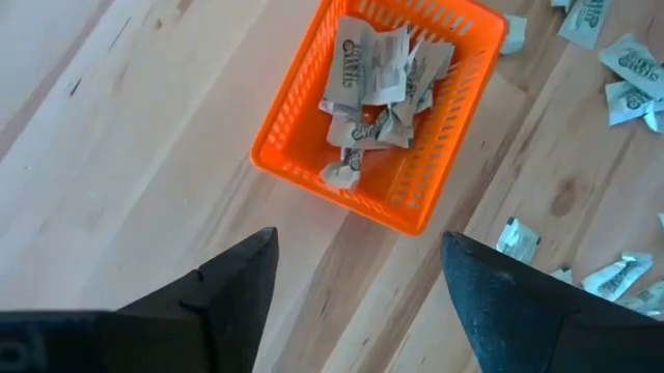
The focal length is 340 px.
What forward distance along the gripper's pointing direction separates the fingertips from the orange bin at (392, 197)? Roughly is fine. ~14 cm
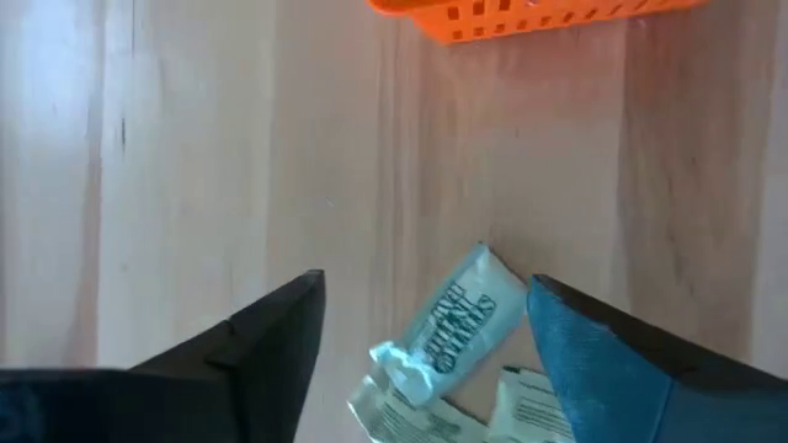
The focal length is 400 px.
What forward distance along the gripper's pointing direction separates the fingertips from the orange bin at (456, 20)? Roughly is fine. ~4 cm
